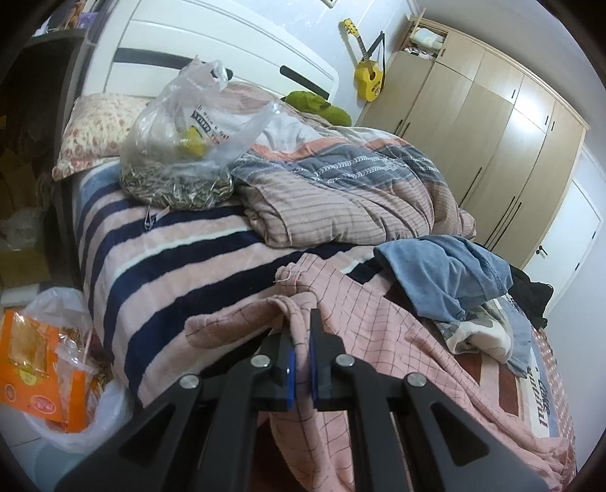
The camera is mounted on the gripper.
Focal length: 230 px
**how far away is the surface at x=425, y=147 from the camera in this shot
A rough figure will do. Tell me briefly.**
67 in from the camera.

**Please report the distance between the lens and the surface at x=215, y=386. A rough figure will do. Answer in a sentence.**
It's 3 in away.

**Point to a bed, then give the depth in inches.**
x=171, y=257, 9 in

